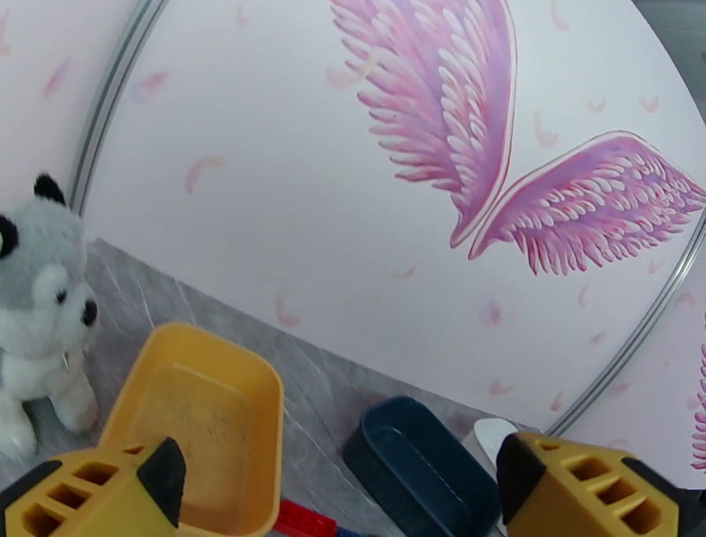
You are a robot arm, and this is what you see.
Suppose I mirror this picture across its horizontal axis. Would the plush husky then appear on the left or right?
left
If the robot's leftward approach in the camera view was meant to end in line with the plush husky, which error did it make, stopped short or overshot?
stopped short
